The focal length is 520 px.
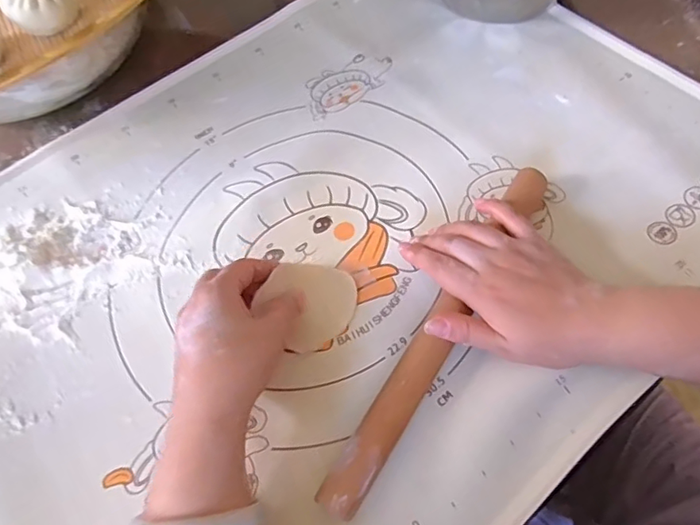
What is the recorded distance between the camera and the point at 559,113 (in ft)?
1.420

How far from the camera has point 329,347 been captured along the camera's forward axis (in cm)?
37.5

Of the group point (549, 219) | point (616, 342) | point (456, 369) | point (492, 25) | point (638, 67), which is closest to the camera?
point (616, 342)

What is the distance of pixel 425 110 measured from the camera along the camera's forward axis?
46.0cm

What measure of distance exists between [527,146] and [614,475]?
1.121ft

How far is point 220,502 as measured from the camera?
0.278m

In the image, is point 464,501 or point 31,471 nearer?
point 464,501

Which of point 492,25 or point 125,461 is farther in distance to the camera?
point 492,25

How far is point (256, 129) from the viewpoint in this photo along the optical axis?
1.602 ft

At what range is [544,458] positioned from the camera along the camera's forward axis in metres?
0.308

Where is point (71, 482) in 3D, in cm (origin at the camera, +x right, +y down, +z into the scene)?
(-17.6, 14.2, 36.8)

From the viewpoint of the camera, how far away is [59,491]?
36.7 cm

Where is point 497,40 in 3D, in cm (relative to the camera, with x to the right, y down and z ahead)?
(14.3, -21.3, 48.4)

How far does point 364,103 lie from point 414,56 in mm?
72

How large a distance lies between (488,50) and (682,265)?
0.265 metres

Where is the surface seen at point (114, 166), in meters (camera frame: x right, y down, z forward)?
(-0.203, -0.085, 0.493)

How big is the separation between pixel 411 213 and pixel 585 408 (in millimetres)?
192

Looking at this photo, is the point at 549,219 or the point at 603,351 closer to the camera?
the point at 603,351

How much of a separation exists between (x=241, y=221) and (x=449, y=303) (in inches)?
7.45

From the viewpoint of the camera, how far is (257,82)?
20.35 inches

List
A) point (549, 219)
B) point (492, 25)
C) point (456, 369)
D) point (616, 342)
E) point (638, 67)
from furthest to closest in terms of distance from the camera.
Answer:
point (492, 25)
point (638, 67)
point (549, 219)
point (456, 369)
point (616, 342)

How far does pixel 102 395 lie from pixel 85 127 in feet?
0.866

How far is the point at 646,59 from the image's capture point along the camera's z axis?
441 millimetres
